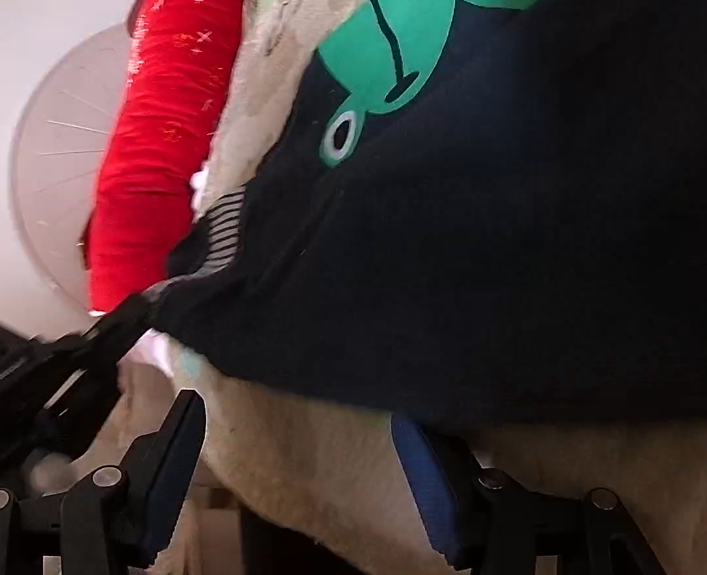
The spot at (98, 87) or the spot at (149, 231): which one is nearer the camera?
spot at (149, 231)
What is the direct line distance between the spot at (2, 175) and the spot at (149, 231)? (in millimeters) Digits only.
1280
How far does the spot at (189, 182) lie from the point of view of this shot? (in millimeters) Digits only.
587
I want to know how far the spot at (189, 182) is from the spot at (423, 382). (in millimeters) Digits only.
592
So how far away from us is the spot at (423, 382) in this picture? (in millimeters) Digits only.
99
